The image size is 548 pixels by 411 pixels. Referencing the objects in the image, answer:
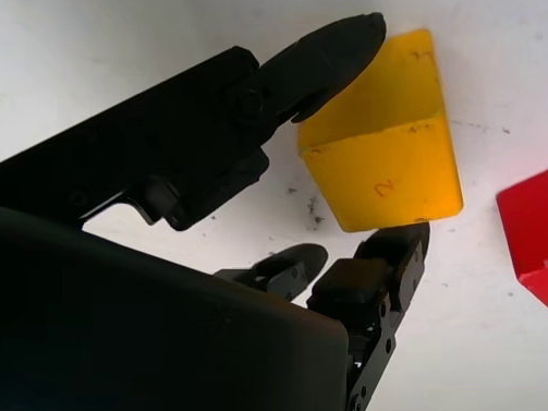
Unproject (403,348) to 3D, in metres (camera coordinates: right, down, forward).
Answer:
(0.123, 0.135, 0.393)

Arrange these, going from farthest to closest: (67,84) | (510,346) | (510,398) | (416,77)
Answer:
(510,398), (510,346), (67,84), (416,77)

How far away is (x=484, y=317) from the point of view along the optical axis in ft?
1.050

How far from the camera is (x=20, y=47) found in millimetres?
188

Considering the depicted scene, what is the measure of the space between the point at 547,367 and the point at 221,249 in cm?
34.4

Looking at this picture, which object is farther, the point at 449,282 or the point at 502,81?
the point at 449,282

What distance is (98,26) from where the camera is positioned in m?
0.175

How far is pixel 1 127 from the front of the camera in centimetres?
22.7

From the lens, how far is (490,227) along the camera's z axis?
0.757 ft

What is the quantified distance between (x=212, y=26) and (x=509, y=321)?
301 millimetres

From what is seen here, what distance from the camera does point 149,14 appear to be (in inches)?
6.59

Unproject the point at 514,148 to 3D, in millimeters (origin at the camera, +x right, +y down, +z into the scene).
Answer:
(111, -26, 188)

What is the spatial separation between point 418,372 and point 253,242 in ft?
0.952

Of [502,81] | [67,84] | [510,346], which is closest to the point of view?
[502,81]

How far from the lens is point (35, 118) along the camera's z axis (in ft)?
0.719

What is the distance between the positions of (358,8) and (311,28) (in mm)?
19

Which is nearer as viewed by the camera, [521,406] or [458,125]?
[458,125]

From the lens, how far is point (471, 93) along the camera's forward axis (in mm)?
171

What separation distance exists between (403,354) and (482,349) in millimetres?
74

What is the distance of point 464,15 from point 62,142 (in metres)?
0.139

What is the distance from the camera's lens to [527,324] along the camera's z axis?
0.319 metres

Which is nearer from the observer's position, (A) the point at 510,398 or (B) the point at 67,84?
(B) the point at 67,84

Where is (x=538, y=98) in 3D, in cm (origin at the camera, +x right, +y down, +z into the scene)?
(10.9, -4.4, 16.8)
